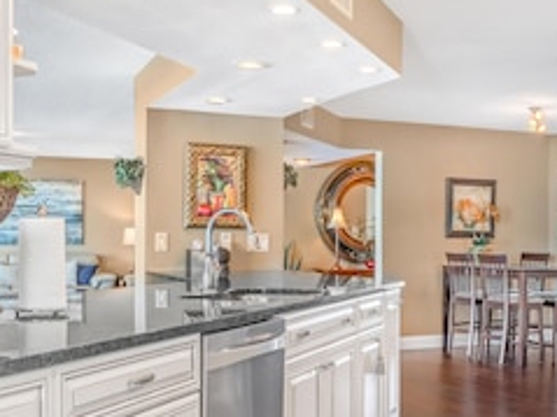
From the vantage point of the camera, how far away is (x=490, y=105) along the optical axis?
23.6ft

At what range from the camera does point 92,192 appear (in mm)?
11276

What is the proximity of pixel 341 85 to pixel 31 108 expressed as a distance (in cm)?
417

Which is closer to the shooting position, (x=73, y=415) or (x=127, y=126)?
(x=73, y=415)

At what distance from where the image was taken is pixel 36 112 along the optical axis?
321 inches

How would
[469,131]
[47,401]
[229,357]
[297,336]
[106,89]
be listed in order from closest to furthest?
[47,401] → [229,357] → [297,336] → [106,89] → [469,131]

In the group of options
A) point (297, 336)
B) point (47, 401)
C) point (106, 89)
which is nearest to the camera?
point (47, 401)

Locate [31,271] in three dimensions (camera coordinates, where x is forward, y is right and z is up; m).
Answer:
(2.39, -0.74, -0.19)

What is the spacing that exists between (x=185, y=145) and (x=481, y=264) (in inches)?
132

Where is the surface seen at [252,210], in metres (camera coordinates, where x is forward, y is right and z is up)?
(5.76, -0.18, -0.02)

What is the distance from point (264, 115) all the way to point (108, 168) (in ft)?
19.5

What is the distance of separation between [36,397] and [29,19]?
345 cm

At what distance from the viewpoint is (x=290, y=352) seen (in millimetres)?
2958

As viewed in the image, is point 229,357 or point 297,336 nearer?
point 229,357

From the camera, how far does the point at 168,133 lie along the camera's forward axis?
5.46 metres

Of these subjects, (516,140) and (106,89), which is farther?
(516,140)

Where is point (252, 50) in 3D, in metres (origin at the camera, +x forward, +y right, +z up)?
(3.90, -0.12, 0.79)

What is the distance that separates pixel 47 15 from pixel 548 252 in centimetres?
618

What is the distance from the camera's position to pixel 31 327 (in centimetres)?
218

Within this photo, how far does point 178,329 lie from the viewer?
225cm

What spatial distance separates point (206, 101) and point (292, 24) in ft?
6.28

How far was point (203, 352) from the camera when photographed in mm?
2391

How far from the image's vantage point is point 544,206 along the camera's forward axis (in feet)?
28.7
